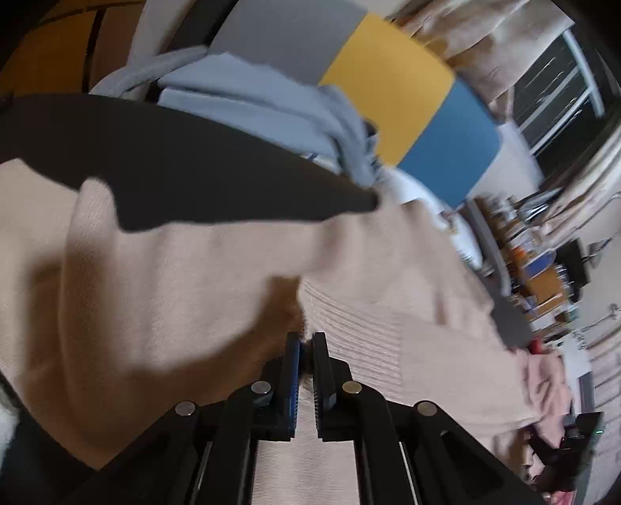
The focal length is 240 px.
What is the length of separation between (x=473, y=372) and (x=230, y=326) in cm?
27.4

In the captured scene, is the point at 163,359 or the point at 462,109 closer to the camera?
the point at 163,359

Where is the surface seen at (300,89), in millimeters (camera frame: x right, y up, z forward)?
(-23, 418, 518)

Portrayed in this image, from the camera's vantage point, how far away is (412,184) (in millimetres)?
704

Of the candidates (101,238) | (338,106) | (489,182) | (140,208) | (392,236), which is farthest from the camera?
(489,182)

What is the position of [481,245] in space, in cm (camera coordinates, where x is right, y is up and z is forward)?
(67.8, 4.0, 78.8)

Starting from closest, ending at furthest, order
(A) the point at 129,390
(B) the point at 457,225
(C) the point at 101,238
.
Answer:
1. (A) the point at 129,390
2. (C) the point at 101,238
3. (B) the point at 457,225

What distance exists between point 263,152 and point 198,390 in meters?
0.23

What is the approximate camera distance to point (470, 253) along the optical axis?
71.0 cm

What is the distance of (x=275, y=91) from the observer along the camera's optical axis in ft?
1.56

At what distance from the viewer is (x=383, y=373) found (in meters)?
0.16

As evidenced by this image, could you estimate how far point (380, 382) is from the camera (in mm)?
152

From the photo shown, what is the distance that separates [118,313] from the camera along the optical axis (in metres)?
0.10

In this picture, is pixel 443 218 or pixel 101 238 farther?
pixel 443 218

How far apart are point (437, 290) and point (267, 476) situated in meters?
0.26

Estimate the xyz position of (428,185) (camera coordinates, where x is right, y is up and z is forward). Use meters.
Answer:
(0.477, 0.278, 0.877)

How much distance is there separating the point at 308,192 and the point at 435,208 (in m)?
0.60

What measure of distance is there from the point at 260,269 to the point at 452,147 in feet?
3.12

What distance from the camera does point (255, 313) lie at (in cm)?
14.2

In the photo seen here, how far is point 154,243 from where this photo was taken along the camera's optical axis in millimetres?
133

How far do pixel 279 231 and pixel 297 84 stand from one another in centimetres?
53.4

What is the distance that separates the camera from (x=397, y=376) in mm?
161

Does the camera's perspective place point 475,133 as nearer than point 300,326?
No
